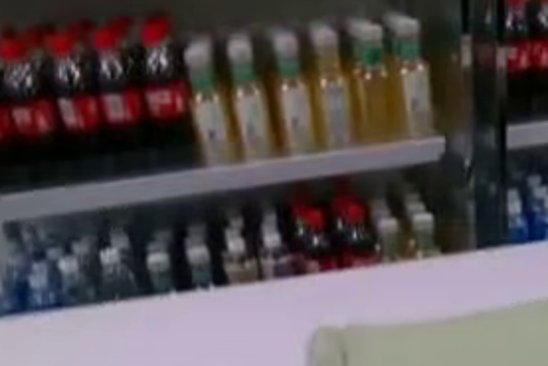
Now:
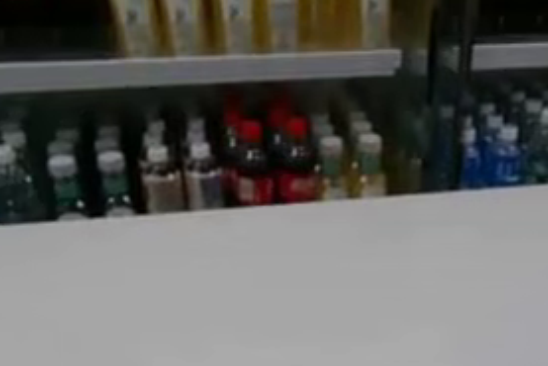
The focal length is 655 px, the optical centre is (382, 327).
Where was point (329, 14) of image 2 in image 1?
[378, 115]
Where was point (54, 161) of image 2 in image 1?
[151, 258]
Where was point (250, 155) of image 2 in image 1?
[316, 241]
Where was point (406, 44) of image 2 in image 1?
[448, 132]
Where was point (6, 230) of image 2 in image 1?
[101, 307]
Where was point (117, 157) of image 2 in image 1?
[203, 251]
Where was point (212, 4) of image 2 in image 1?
[277, 117]
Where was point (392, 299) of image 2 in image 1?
[379, 339]
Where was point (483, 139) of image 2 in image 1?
[531, 209]
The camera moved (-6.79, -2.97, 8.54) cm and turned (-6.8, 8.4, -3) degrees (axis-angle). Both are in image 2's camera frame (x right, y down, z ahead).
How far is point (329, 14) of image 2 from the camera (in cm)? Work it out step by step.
In image 1: (378, 115)
Lens distortion: small
Corrected for the turn = (378, 115) rotated by (6.8, -8.4, 3) degrees = (293, 20)
Shift in x = 293 - 329 = -36 px
Pixels from centre = 293 - 382 = -89 px
Depth = (focal length * move right - pixels from centre * move ahead) / shift = (655 * (-6.79) - (-89) * 8.54) / (-36) = (-4447.45 - (-760.06)) / (-36) = -3687.39 / (-36) = 102.4 cm
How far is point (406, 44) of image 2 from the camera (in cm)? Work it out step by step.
In image 1: (448, 132)
Lens distortion: small
Corrected for the turn = (448, 132) rotated by (6.8, -8.4, 3) degrees = (365, 46)
Shift in x = 365 - 406 = -41 px
Pixels from centre = 365 - 382 = -17 px
Depth = (focal length * move right - pixels from centre * move ahead) / shift = (655 * (-6.79) - (-17) * 8.54) / (-41) = (-4447.45 - (-145.18)) / (-41) = -4302.27 / (-41) = 104.9 cm
